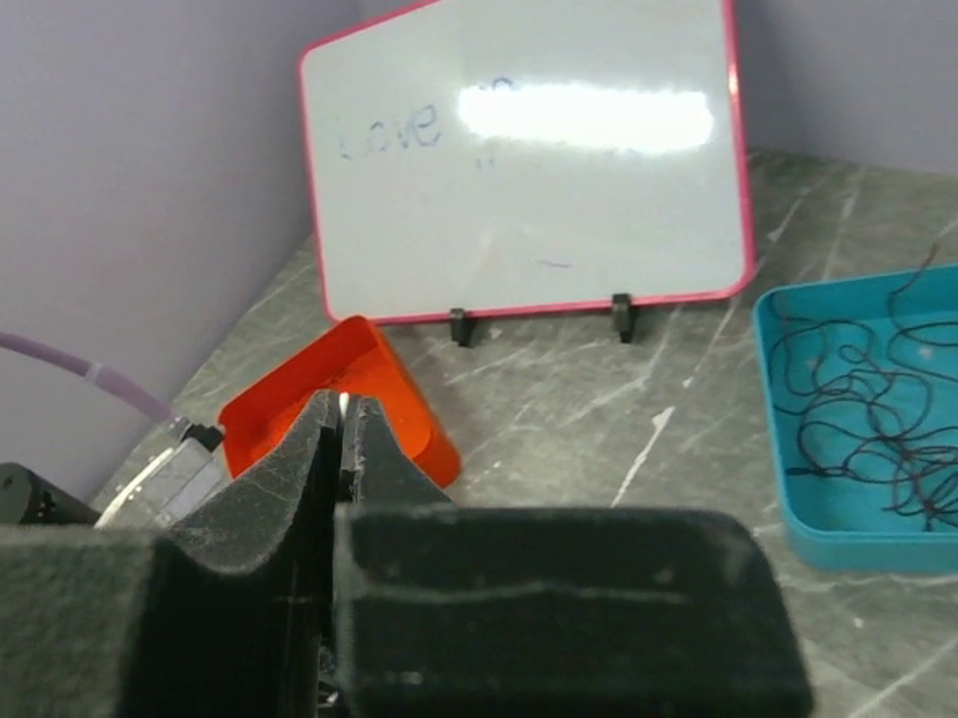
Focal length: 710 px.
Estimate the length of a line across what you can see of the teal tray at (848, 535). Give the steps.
Physical size ≈ 19.7 cm
Opposite edges: (902, 273), (902, 570)
Apparent size = 570 - 273 = 297 px
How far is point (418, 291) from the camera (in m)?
0.695
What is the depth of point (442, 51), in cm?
65.1
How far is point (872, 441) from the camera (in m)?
0.466
